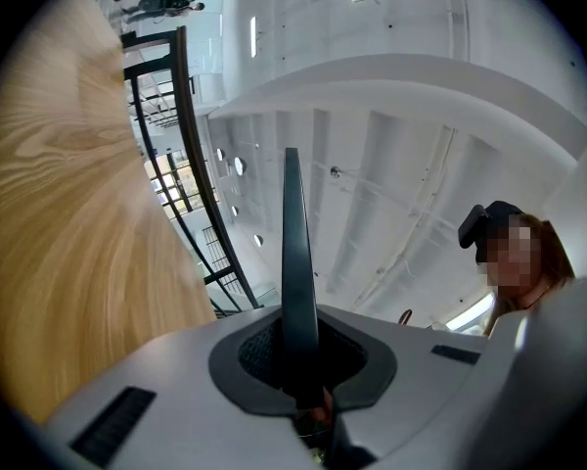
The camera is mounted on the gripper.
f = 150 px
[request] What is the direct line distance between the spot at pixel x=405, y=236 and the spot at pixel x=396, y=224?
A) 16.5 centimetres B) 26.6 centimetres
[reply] B)
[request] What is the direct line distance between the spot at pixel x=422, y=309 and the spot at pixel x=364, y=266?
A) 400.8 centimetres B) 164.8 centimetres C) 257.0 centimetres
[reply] B)
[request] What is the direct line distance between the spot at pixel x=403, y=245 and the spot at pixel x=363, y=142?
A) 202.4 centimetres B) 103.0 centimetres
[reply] A)
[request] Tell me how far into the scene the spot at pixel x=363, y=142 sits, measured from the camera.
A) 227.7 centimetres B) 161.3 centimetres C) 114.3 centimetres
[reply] A)
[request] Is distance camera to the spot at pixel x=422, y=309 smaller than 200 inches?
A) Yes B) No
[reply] A)
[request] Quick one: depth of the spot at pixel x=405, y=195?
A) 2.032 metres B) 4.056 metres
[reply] A)
